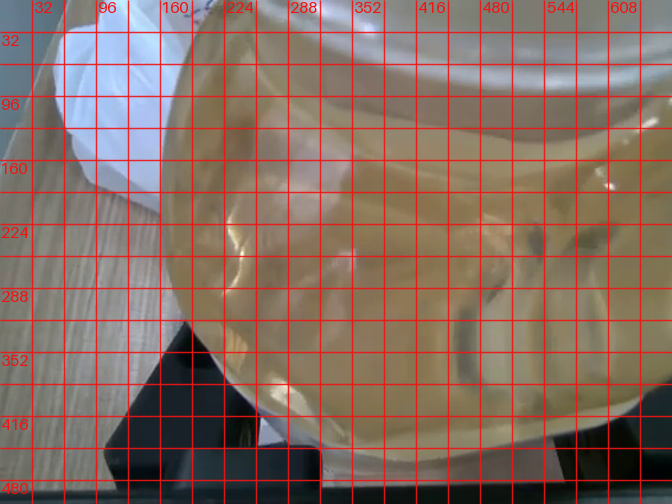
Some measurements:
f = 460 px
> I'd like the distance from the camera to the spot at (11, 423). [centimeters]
20.1
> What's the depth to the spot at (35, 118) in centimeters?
29.4
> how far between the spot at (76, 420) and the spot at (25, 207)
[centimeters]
12.4
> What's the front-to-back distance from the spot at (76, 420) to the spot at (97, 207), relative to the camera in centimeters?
6.6
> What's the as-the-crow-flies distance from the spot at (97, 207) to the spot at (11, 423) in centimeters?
12.7
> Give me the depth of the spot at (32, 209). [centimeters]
25.9
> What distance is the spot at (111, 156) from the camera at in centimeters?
26.3
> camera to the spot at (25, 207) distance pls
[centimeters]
25.8
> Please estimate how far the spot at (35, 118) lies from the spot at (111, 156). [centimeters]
7.5
